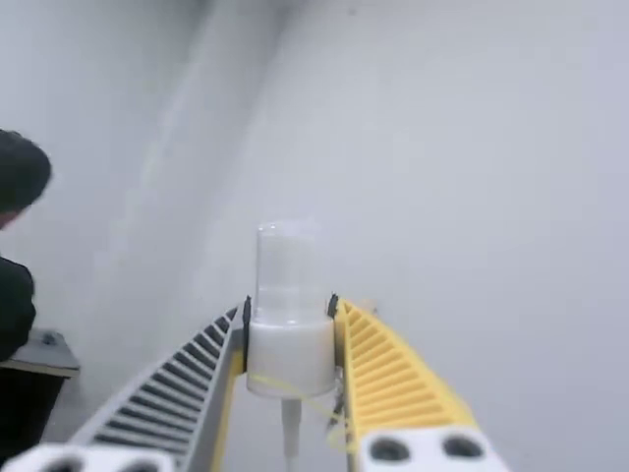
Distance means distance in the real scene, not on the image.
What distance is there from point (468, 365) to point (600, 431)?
0.606ft

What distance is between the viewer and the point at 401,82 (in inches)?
39.93

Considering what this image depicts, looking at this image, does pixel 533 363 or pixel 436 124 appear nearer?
pixel 533 363

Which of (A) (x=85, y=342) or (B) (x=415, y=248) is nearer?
(B) (x=415, y=248)

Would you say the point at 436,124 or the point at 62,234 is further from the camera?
the point at 62,234

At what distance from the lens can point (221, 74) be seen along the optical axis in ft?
5.224

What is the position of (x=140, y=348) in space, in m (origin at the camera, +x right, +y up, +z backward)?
(-0.536, -0.387, -1.474)

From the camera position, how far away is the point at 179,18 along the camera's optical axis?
1.582m

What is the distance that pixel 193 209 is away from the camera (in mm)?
1540

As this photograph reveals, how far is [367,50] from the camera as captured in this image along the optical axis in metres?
1.158

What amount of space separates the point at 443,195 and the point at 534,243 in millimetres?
194

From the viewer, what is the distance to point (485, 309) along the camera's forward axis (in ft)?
2.251

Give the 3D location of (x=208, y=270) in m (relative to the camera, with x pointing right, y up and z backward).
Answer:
(-0.291, -0.123, -1.382)

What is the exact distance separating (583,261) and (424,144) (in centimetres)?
38.7

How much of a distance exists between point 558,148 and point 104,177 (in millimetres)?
1344

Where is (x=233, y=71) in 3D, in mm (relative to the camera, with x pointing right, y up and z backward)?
(-248, 573, -1602)

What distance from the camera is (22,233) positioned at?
4.634 ft

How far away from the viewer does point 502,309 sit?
26.22 inches

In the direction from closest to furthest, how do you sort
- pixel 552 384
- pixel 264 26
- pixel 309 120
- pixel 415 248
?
pixel 552 384
pixel 415 248
pixel 309 120
pixel 264 26

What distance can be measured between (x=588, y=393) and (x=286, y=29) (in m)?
1.413

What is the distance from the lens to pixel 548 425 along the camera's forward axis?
0.572 metres

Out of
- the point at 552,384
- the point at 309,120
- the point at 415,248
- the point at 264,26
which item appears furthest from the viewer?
the point at 264,26

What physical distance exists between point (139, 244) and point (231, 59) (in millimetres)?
729
